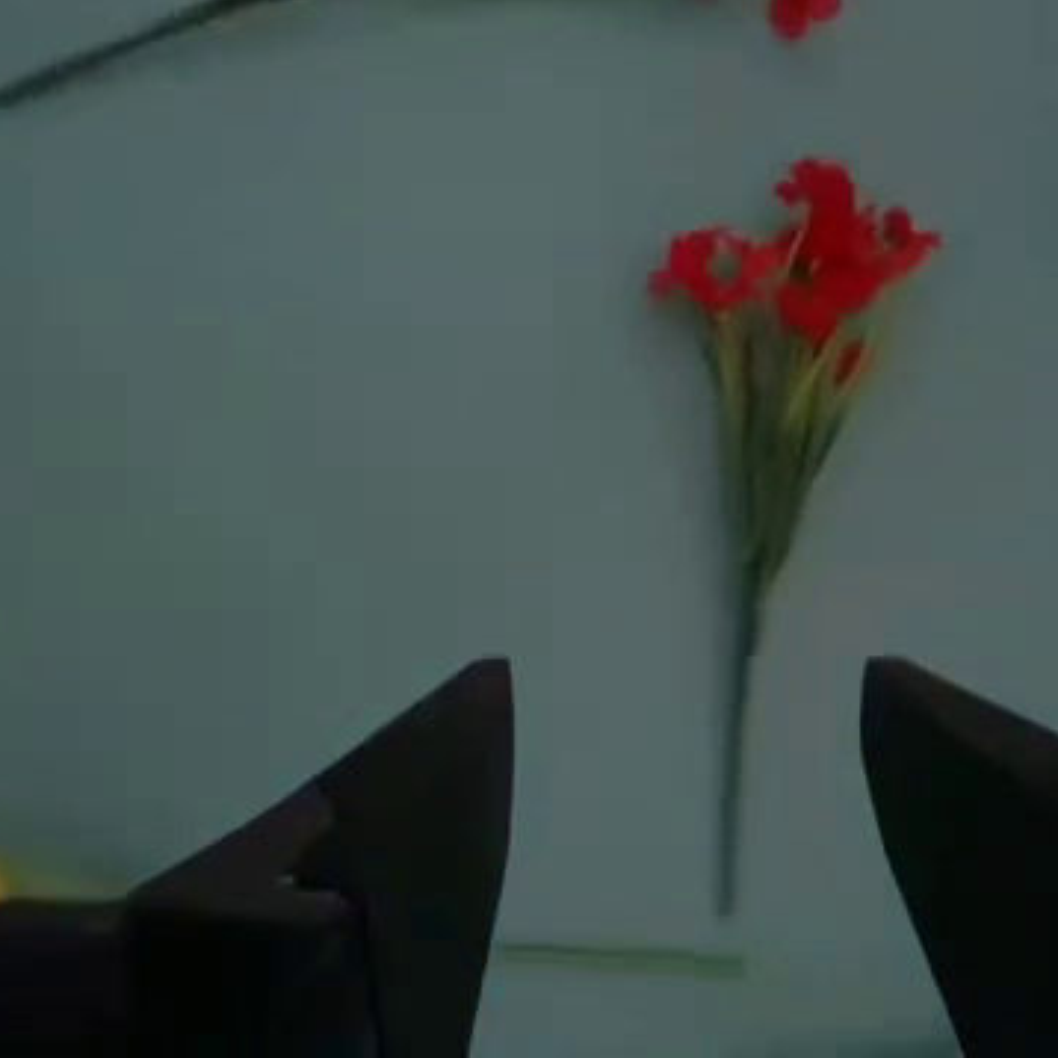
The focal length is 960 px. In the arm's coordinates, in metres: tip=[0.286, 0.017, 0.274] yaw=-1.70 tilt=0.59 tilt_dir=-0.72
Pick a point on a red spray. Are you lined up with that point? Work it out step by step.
Red spray: at (793, 276)
Going straight down, the gripper lands at: (383, 677)
Error right in the picture ≈ 0.165 m
Error up in the picture ≈ 0.171 m
Picture right, in the arm's axes = (cos(yaw), sin(yaw)) = (cos(-1.70), sin(-1.70)) = (-0.129, -0.992)
Picture up, in the arm's axes = (-sin(yaw), cos(yaw)) = (0.992, -0.129)
Move = error right * picture right + error up * picture up = 0.165 * (-0.129, -0.992) + 0.171 * (0.992, -0.129) = (0.148, -0.186) m
Goal = tip + move = (0.286, 0.017) + (0.148, -0.186) = (0.434, -0.169) m
Distance to move = sqrt(0.148^2 + (-0.186)^2) = 0.238 m
Lined up (within 0.02 m)? 0.238 >= 0.02, so no
